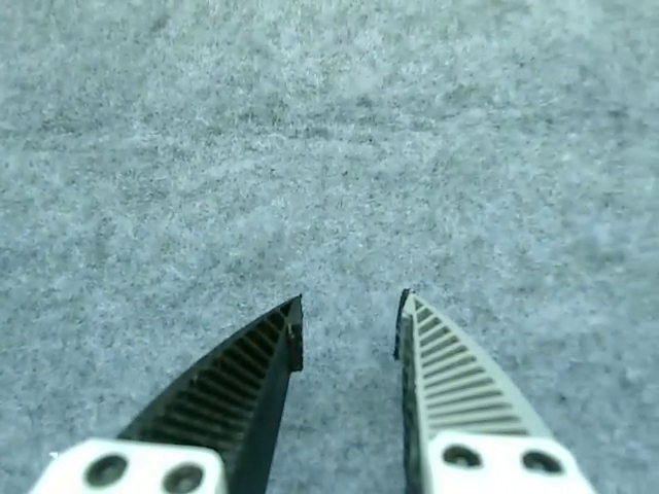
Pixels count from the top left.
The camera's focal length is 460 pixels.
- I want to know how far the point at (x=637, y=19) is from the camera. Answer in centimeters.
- The point at (x=637, y=19) is at a depth of 13.9 cm.
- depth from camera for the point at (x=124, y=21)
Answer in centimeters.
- The distance from the camera to the point at (x=124, y=21) is 16.0 cm.
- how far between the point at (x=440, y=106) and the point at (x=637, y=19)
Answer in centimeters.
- The estimated distance from the point at (x=637, y=19) to the point at (x=440, y=106) is 6.4 cm.
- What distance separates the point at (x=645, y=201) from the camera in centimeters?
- Seen from the camera, the point at (x=645, y=201) lies at a depth of 13.2 cm.
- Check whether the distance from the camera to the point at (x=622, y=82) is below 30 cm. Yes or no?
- Yes.
